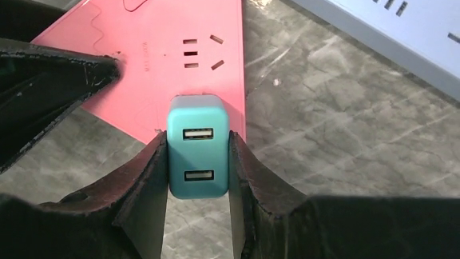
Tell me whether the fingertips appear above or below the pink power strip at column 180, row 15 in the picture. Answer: Below.
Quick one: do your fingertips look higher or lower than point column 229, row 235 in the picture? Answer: Higher.
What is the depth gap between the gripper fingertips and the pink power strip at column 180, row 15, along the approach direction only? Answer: About 0.057 m.
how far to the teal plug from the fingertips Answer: About 0.019 m.
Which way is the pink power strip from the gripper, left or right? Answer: Left.
